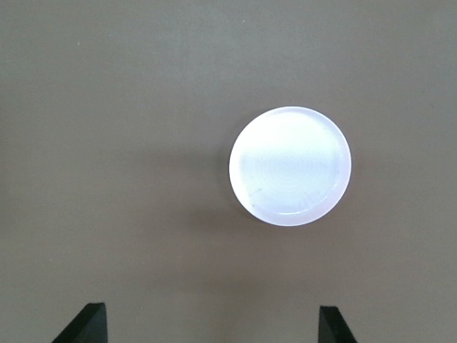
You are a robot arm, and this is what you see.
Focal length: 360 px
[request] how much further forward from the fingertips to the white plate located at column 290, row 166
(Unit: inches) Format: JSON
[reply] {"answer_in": 16.0}
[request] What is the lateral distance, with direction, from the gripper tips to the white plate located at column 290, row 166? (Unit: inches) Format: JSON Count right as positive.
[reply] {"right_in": 3.7}
